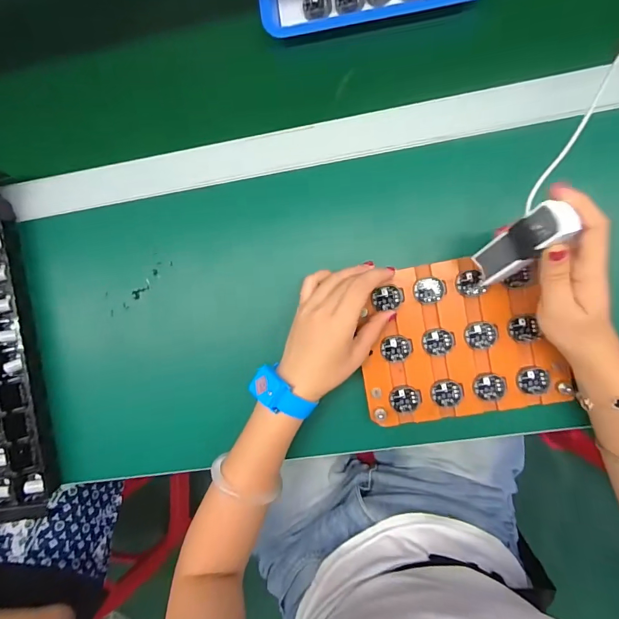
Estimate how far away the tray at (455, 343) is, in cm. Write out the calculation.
Edge pixels: (361, 368), (570, 368)
Real size ≈ 19.8 cm
Size in the image = 570 − 361 = 209 px
Focal length ≈ 390 px
Depth = focal length × real size ÷ size in the image = 390 × 19.8 ÷ 209 = 36.9 cm
